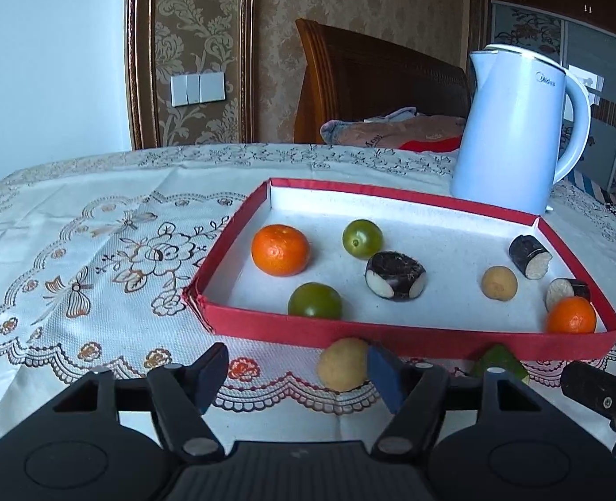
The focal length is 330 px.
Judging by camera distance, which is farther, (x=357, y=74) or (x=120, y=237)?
(x=357, y=74)

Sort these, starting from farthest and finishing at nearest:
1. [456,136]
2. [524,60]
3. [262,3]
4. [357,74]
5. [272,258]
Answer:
[456,136] > [357,74] > [262,3] > [524,60] > [272,258]

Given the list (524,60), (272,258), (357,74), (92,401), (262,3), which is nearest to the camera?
(92,401)

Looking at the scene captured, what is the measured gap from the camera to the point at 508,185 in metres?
0.36

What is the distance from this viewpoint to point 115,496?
0.04m

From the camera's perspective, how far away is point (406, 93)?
149.5 centimetres

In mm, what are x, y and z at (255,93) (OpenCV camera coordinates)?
(-173, -535, 1027)

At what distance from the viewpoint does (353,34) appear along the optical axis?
1177mm

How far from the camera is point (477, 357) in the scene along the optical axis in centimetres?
18.1

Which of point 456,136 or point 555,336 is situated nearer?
point 555,336

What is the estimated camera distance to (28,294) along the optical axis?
0.683 ft

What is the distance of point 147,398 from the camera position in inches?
3.26

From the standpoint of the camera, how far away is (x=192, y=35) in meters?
0.75

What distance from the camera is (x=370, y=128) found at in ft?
3.57

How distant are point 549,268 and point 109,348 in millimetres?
395

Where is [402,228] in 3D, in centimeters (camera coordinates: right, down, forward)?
(9.5, -2.3, 32.2)

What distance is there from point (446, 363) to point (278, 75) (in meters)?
1.15

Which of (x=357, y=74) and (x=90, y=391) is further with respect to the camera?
(x=357, y=74)

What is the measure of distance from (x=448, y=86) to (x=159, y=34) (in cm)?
187.2

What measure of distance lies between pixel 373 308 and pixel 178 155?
456mm

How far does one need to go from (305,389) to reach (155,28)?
0.92m

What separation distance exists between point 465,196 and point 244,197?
0.935 ft

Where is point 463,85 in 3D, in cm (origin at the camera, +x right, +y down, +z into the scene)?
(120.1, -128.7, 212.9)
